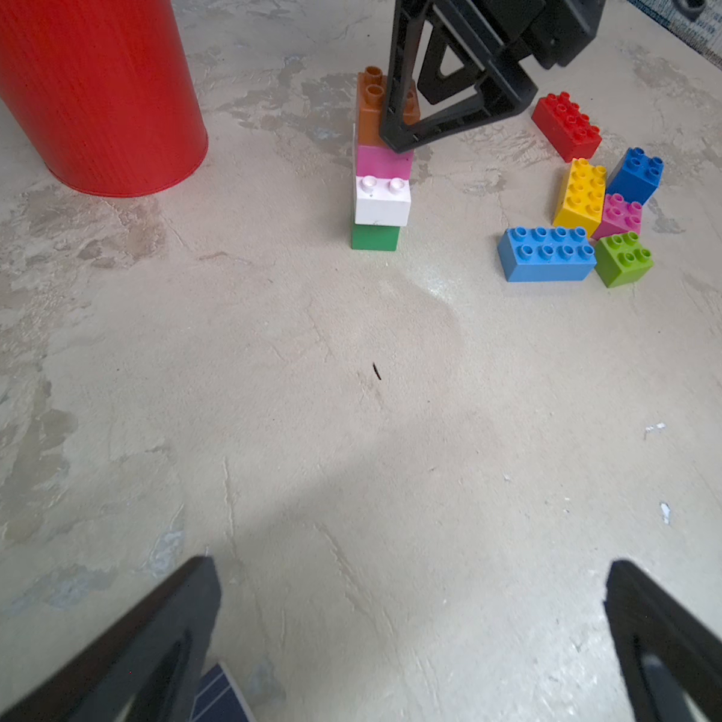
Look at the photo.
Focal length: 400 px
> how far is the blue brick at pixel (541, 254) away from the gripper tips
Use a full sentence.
The gap between the jaw tips and the blue brick at pixel (541, 254) is about 24.0 centimetres.
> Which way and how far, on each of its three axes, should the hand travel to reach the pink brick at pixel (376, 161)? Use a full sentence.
The displacement from the fingertips to the pink brick at pixel (376, 161) in the end-effector frame is 2.6 centimetres left, 7.3 centimetres up and 20.8 centimetres forward.
